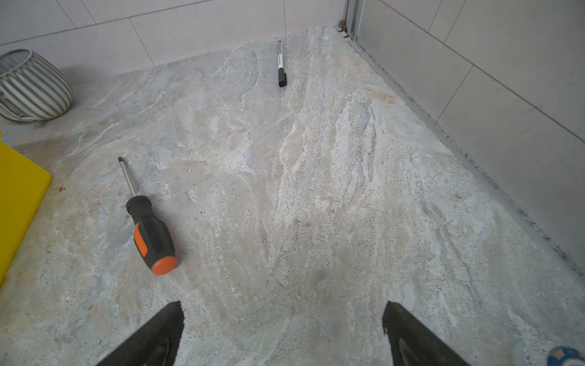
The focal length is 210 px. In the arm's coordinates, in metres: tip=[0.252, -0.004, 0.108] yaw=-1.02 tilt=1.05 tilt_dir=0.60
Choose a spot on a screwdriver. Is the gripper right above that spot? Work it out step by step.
Screwdriver: pixel (148, 228)
Spot straight below the gripper: (293, 320)
Gap right in the picture ≈ -0.138 m
Gap up in the picture ≈ 0.073 m
Picture right, in the arm's axes = (cos(yaw), sin(yaw)) = (cos(-1.02), sin(-1.02)) = (0.523, -0.852)
Picture up, in the arm's axes = (-sin(yaw), cos(yaw)) = (0.852, 0.523)
Move = gap right × picture right + gap up × picture up = -0.138 × (0.523, -0.852) + 0.073 × (0.852, 0.523) = (-0.010, 0.156) m
Target = tip + move = (0.252, -0.004) + (-0.010, 0.156) = (0.242, 0.152) m
Distance to move = √((-0.010)² + 0.156²) = 0.156 m
Lined up (within 0.02 m)? 0.156 ≥ 0.02, so no
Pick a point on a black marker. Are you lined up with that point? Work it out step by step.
Black marker: pixel (280, 65)
Spot straight below the gripper: (293, 320)
Gap right in the picture ≈ -0.010 m
Gap up in the picture ≈ 0.371 m
Picture right, in the arm's axes = (cos(yaw), sin(yaw)) = (cos(-1.02), sin(-1.02)) = (0.523, -0.852)
Picture up, in the arm's axes = (-sin(yaw), cos(yaw)) = (0.852, 0.523)
Move = gap right × picture right + gap up × picture up = -0.010 × (0.523, -0.852) + 0.371 × (0.852, 0.523) = (0.311, 0.203) m
Target = tip + move = (0.252, -0.004) + (0.311, 0.203) = (0.563, 0.199) m
Distance to move = √(0.311² + 0.203²) = 0.371 m
Lined up (within 0.02 m)? 0.371 ≥ 0.02, so no
